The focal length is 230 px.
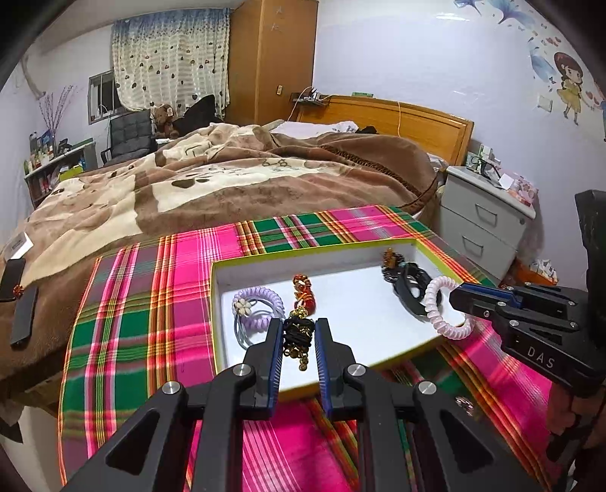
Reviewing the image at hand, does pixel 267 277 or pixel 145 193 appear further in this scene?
pixel 145 193

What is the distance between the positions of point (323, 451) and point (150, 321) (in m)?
0.205

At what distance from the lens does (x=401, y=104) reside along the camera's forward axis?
107.0 centimetres

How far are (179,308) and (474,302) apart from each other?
0.274 meters

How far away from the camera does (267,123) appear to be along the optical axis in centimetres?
169.7

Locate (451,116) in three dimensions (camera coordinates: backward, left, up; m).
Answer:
(-0.864, -0.812, 0.797)

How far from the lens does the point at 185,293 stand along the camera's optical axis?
24.2 centimetres

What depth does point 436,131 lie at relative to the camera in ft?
3.173

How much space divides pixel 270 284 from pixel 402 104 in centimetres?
143.5

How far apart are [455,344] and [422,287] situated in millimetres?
84

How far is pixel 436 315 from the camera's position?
139 millimetres

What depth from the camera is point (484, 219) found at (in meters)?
0.664

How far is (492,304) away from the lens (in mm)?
123

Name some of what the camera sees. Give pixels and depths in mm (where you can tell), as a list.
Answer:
- brown blanket (227, 182): 659 mm
- purple spiral hair tie (258, 303)
- yellow-rimmed white tray (330, 253): 280 mm
- red bead charm (303, 291): 243 mm
- tablecloth (152, 303): 224 mm
- pink spiral hair tie (441, 310)

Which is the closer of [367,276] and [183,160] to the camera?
[367,276]

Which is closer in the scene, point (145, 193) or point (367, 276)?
point (367, 276)

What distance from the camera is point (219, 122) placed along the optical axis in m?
2.033

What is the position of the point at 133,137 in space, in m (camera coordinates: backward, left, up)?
(-1.547, 1.592, 1.221)
